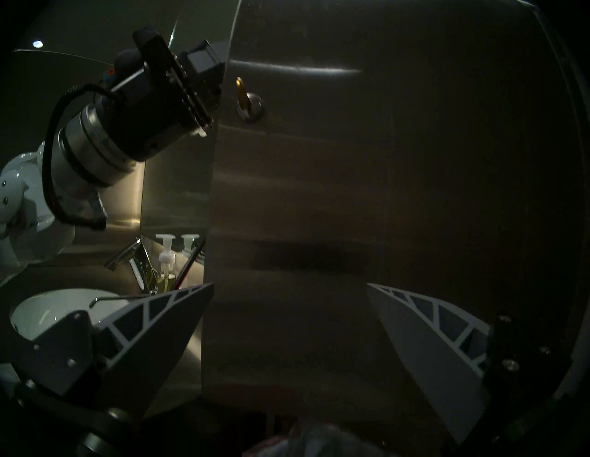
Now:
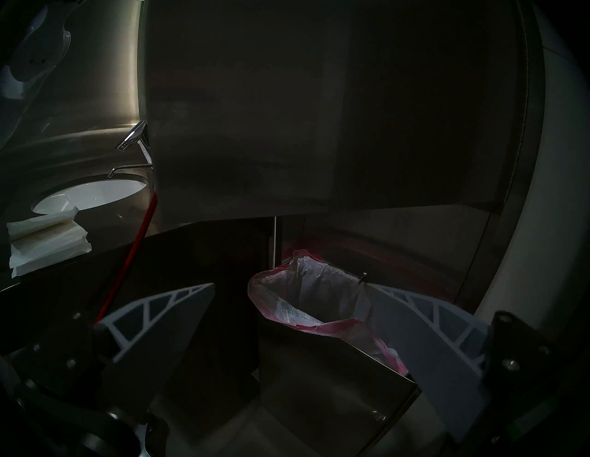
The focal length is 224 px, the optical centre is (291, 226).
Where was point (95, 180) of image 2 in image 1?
[81, 286]
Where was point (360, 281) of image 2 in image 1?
[377, 450]
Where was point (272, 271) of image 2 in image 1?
[271, 442]
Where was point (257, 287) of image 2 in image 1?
out of view
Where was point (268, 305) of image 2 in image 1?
out of view
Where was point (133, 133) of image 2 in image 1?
[126, 251]
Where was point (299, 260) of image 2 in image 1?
[303, 423]
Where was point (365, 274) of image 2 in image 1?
[384, 441]
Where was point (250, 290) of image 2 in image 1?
out of view
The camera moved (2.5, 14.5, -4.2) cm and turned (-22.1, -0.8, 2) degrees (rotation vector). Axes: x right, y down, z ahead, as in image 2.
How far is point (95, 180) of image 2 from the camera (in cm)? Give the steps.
Match in image 1: (81, 286)
Lens distortion: too large to triangulate
Estimated depth ≈ 74.0 cm
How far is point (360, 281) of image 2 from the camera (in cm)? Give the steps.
Match in image 1: (377, 450)
Lens distortion: too large to triangulate
Estimated depth ≈ 54.0 cm
